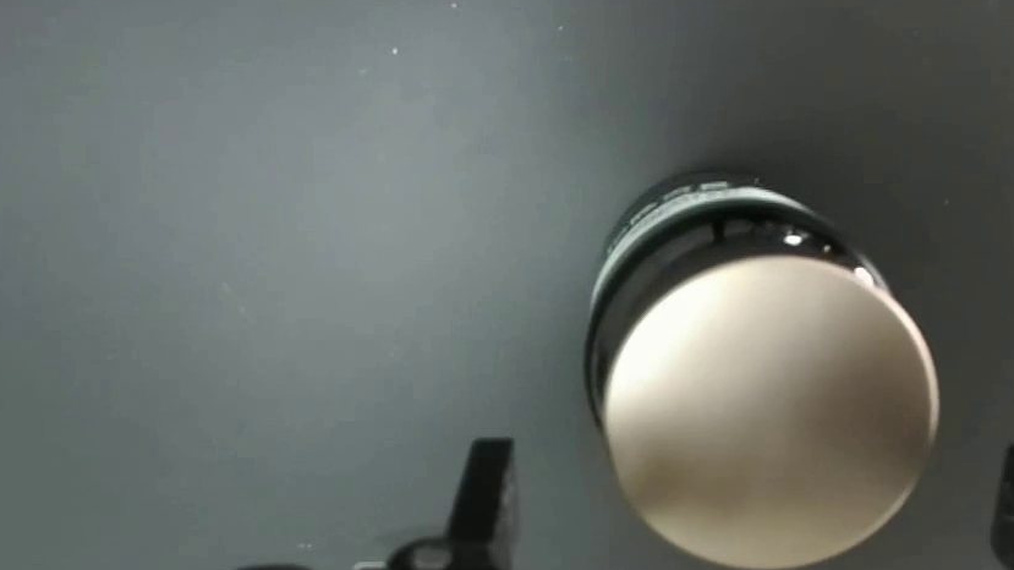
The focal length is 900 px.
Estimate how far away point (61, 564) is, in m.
0.297
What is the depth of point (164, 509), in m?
0.290
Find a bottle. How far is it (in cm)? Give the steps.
Pixel: (767, 412)
Opposite edges: (612, 466), (882, 278)
Apparent size = sqrt((882 - 612)**2 + (466 - 278)**2) = 329 px
Physical size ~ 5.7 cm
Depth = focal length * physical size / apparent size = 900 * 5.7 / 329 = 15.6 cm
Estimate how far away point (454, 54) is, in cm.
24.5
